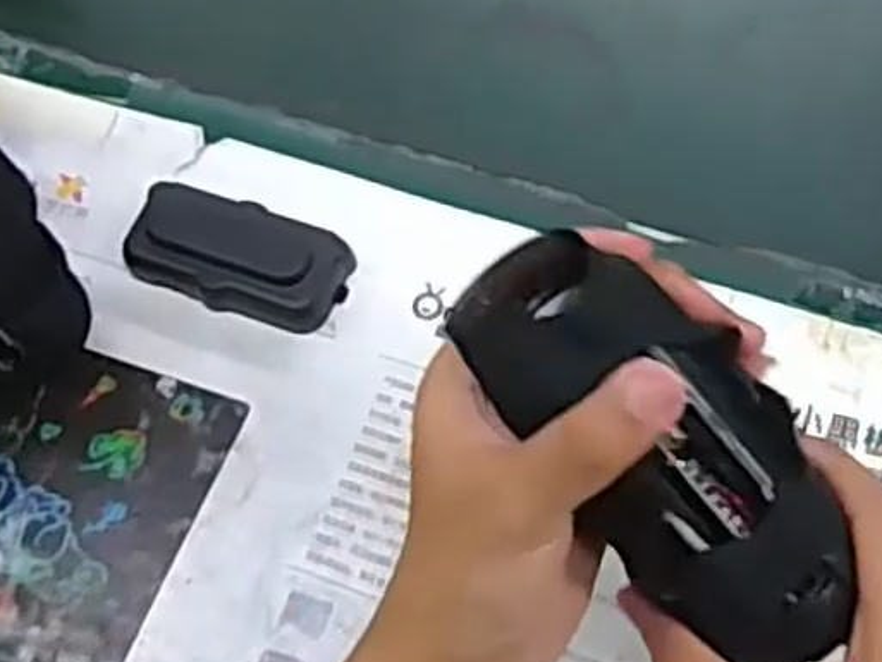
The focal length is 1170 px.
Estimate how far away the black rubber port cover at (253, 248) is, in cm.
56.0
